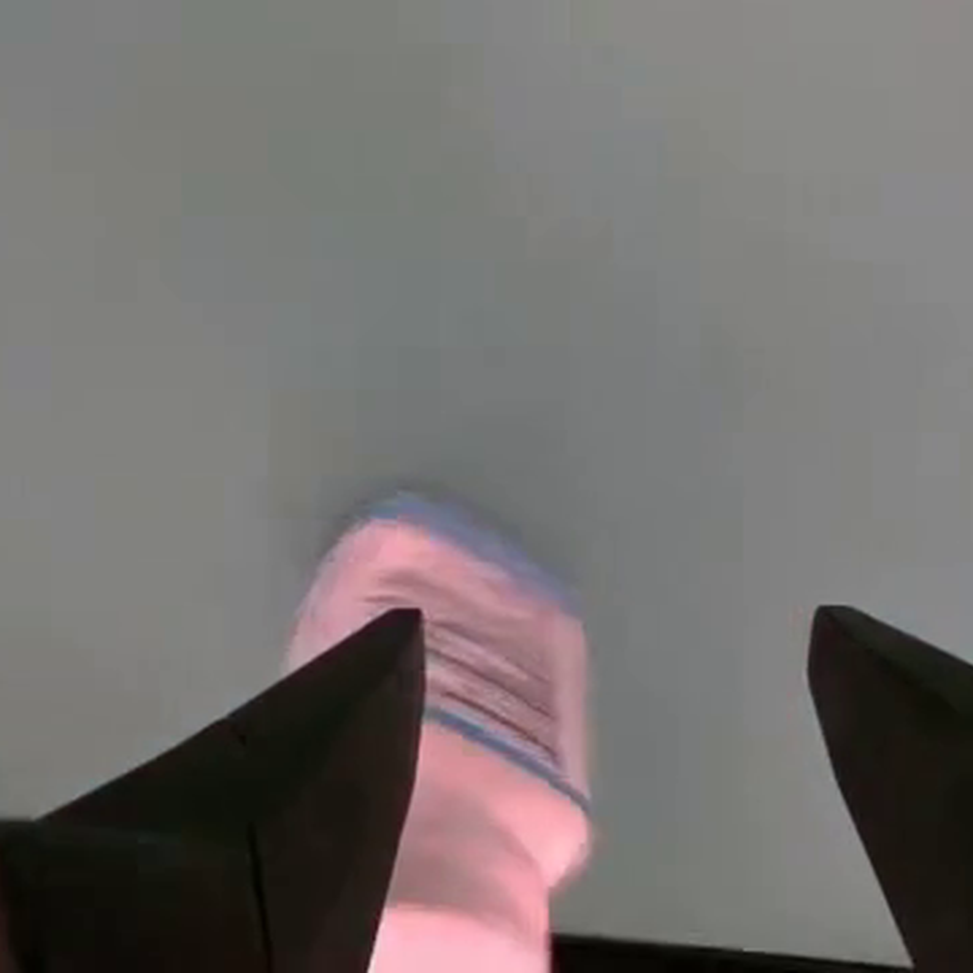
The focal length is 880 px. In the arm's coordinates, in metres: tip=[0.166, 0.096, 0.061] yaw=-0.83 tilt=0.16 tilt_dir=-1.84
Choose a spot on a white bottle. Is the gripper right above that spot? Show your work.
White bottle: at (501, 631)
Spot straight below the gripper: (552, 407)
Offset right in the picture ≈ -0.011 m
Offset up in the picture ≈ -0.044 m
Picture right, in the arm's axes = (cos(yaw), sin(yaw)) = (cos(-0.83), sin(-0.83)) = (0.675, -0.738)
Picture up, in the arm's axes = (-sin(yaw), cos(yaw)) = (0.738, 0.675)
Move = offset right × picture right + offset up × picture up = -0.011 × (0.675, -0.738) + (-0.044) × (0.738, 0.675) = (-0.040, -0.022) m
New position = tip + move = (0.166, 0.096) + (-0.040, -0.022) = (0.126, 0.074) m
Length of the move = √((-0.040)² + (-0.022)²) = 0.046 m
Lined up (within 0.02 m)? 0.046 ≥ 0.02, so no
